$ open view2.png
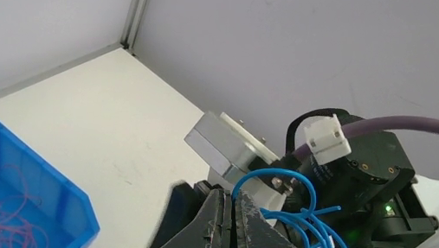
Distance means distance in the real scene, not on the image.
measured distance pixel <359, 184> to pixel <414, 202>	9.0 centimeters
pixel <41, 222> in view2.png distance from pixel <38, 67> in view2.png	35.7 centimeters
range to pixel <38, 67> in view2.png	80.3 centimeters
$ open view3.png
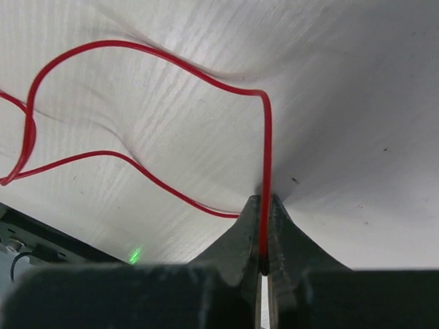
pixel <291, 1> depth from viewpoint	8.3 centimeters
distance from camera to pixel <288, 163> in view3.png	12.7 centimeters
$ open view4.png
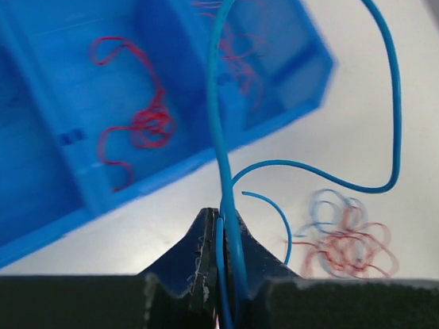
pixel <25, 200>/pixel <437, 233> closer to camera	Pixel <25, 200>
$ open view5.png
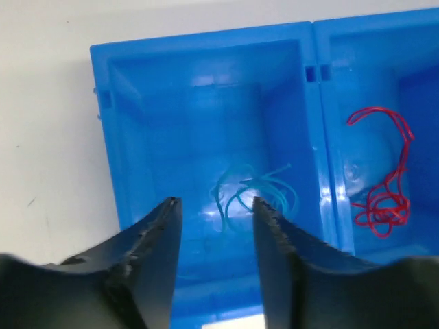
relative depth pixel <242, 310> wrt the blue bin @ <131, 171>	5.0 centimeters
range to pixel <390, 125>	32.4 centimeters
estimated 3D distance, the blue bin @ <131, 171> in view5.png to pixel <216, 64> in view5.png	10.9 centimeters
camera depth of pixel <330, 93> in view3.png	9.8 centimeters
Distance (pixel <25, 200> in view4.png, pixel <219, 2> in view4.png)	36.0 centimeters
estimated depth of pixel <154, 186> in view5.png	31.0 centimeters
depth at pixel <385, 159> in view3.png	10.9 centimeters
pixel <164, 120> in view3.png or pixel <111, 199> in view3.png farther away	Pixel <111, 199> in view3.png
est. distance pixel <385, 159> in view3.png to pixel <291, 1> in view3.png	6.0 centimeters
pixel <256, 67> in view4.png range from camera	49.4 centimeters
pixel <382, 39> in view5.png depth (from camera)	23.1 centimeters
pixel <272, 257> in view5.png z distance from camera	9.1 centimeters
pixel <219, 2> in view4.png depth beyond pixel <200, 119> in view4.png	9.5 centimeters
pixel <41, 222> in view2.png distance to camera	58.9 centimeters
